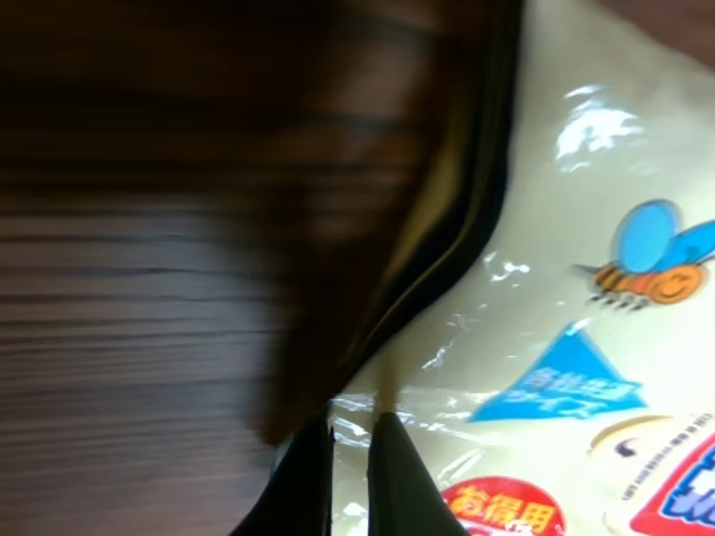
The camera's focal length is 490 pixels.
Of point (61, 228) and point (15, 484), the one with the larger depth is point (15, 484).
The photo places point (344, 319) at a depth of 0.10 meters.
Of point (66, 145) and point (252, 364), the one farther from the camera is point (252, 364).
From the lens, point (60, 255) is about 0.07 meters away.
